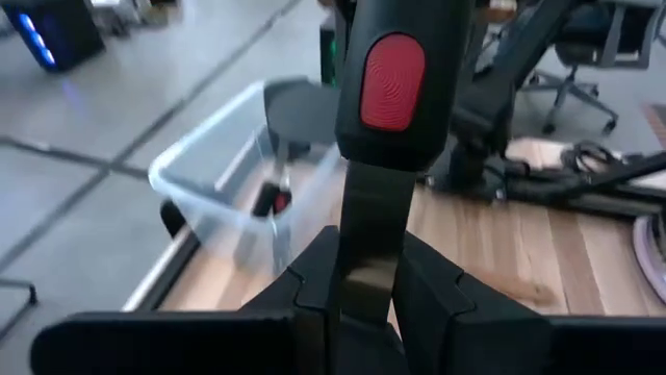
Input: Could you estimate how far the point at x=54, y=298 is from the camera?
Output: 1325 millimetres.
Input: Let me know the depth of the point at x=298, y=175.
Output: 588 millimetres.
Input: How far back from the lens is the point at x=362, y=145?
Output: 74 millimetres.
